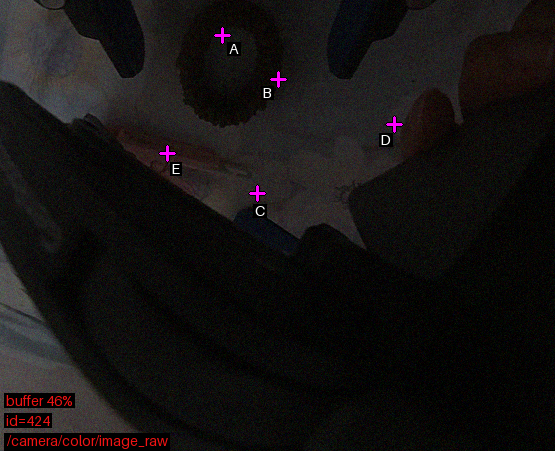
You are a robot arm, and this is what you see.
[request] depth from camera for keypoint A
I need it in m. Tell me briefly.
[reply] 0.12 metres from the camera.
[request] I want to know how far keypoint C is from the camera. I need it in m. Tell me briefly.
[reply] 0.18 metres, roughly.
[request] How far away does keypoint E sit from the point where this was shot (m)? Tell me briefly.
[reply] Roughly 0.15 metres.
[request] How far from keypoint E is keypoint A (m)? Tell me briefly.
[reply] Roughly 0.06 metres in a straight line.
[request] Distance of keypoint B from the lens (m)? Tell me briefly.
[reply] That's 0.14 metres.
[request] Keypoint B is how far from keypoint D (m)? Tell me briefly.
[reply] 0.06 metres
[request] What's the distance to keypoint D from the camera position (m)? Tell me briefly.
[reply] I'd estimate 0.16 metres.
